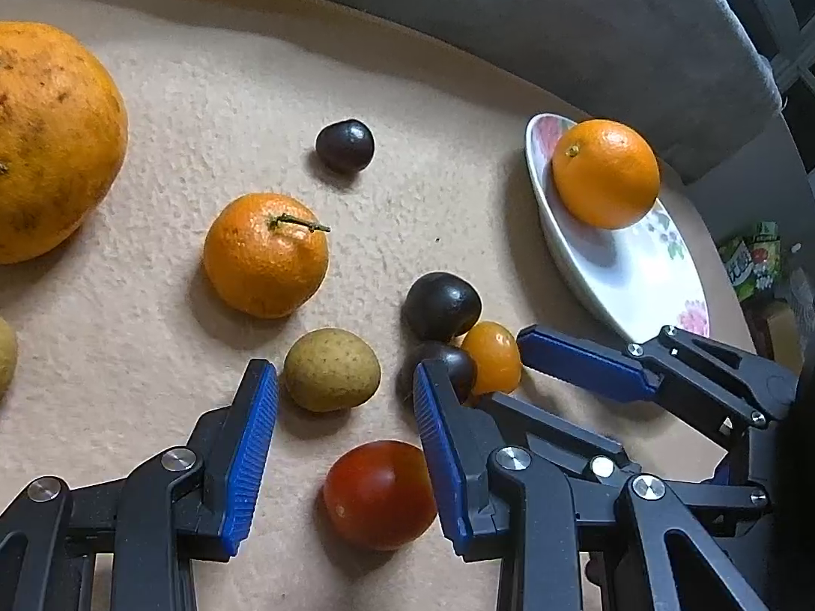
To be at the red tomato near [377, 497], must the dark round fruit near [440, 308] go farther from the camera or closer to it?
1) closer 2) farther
1) closer
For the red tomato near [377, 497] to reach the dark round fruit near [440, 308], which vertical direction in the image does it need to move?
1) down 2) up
2) up
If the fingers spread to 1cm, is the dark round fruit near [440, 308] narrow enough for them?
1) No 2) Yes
1) No
